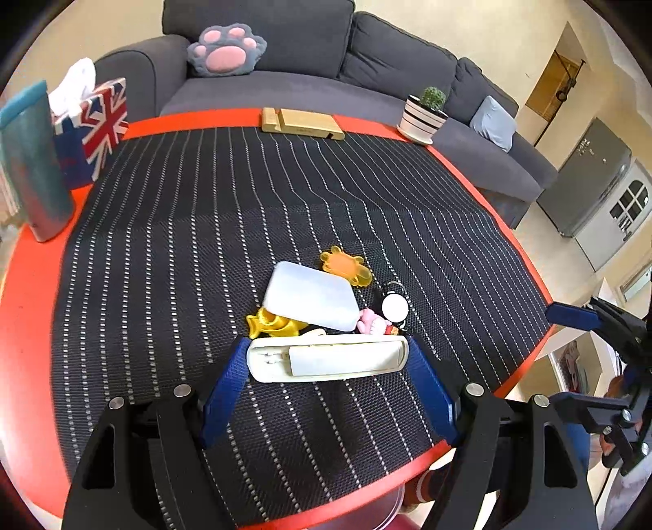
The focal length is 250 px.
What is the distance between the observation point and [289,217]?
21.2cm

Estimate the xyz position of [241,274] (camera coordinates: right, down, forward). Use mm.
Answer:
(-64, -2, 177)

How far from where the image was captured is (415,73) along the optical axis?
0.86m

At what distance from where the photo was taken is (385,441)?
13.4cm

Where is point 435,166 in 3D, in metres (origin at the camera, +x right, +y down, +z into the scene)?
(0.201, -0.208, 0.412)

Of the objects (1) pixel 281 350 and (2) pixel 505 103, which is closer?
(1) pixel 281 350

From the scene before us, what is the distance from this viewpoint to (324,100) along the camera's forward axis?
22.89 inches

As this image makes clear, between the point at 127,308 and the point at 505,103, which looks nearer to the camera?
the point at 127,308

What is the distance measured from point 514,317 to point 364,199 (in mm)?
230

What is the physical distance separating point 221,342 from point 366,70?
120.2 centimetres

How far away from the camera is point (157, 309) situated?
141 millimetres

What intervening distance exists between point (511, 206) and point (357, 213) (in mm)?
1558

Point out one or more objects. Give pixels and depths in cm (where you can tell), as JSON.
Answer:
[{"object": "white box", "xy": [310, 296], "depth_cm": 14.5}, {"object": "orange toy", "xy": [346, 267], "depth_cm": 19.2}, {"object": "teal tumbler", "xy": [35, 163]}, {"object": "flat white plastic package", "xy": [326, 359], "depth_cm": 10.7}, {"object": "yellow toy", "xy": [273, 322], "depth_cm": 13.6}]

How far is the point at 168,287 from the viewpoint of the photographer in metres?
0.15

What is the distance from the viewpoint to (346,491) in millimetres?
109

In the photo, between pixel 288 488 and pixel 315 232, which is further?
pixel 315 232

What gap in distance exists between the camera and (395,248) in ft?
0.79

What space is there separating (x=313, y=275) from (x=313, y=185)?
0.13 m
